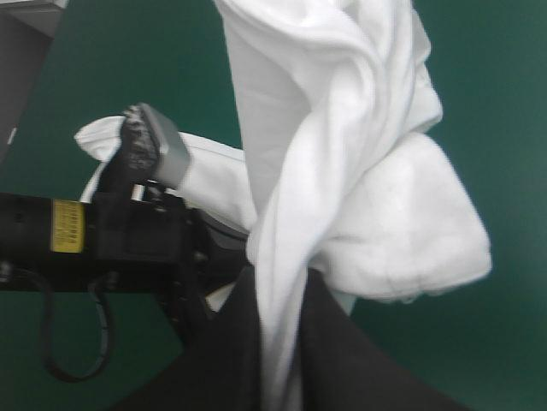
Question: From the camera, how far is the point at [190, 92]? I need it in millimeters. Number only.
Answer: 464

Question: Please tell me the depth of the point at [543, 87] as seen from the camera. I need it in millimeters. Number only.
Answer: 263

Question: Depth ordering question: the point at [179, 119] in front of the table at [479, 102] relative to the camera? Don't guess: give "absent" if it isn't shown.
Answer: no

